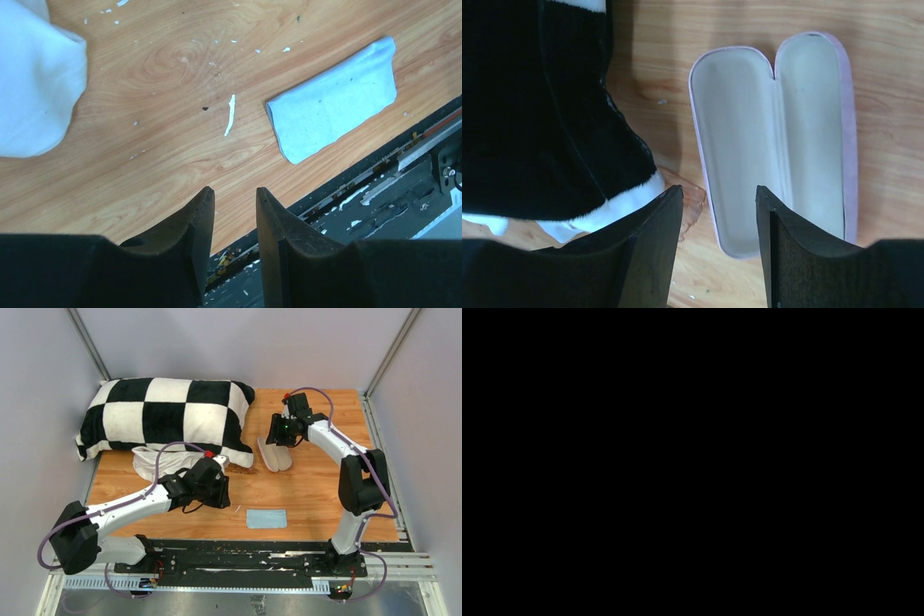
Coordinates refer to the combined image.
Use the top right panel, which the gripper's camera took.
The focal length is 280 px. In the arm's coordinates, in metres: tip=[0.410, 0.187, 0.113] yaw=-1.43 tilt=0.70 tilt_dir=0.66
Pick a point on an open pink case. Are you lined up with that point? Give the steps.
Open pink case: at (775, 143)
Spot straight below the gripper: (759, 155)
Error right in the picture: about 0.010 m
Error up in the picture: about 0.009 m
Picture right, in the arm's axes = (cos(yaw), sin(yaw)) = (cos(-1.43), sin(-1.43)) = (0.140, -0.990)
Picture up, in the arm's axes = (-sin(yaw), cos(yaw)) = (0.990, 0.140)
Move = error right * picture right + error up * picture up = 0.010 * (0.140, -0.990) + 0.009 * (0.990, 0.140) = (0.010, -0.009) m
New position = tip + move = (0.410, 0.187) + (0.010, -0.009) = (0.420, 0.178) m
Length of the move = sqrt(0.010^2 + (-0.009)^2) = 0.013 m
Lined up (within 0.02 m)? 0.013 < 0.02, so yes
